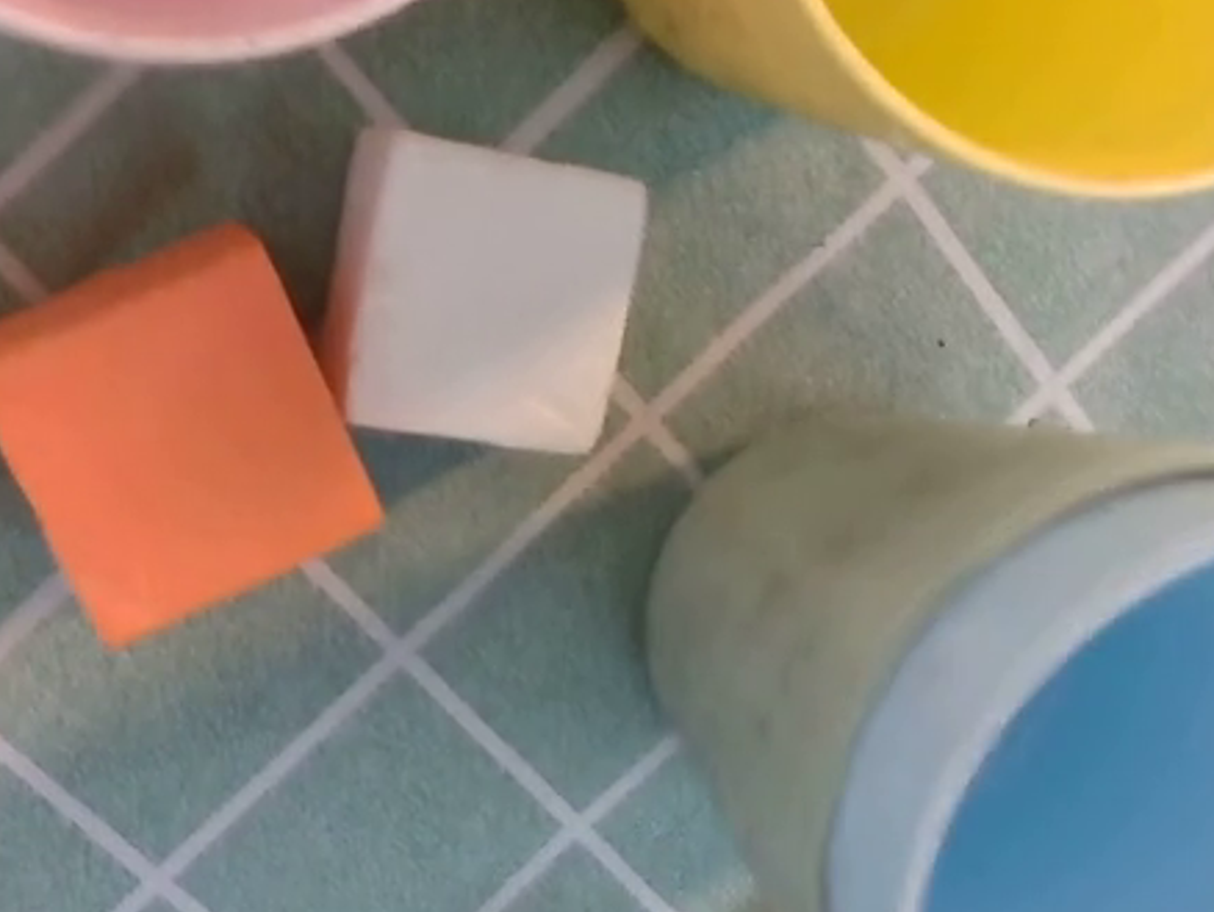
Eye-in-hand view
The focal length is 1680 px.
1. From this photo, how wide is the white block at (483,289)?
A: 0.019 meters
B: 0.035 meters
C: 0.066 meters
B: 0.035 meters
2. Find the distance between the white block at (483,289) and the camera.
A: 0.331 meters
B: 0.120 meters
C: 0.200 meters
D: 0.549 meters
C: 0.200 meters
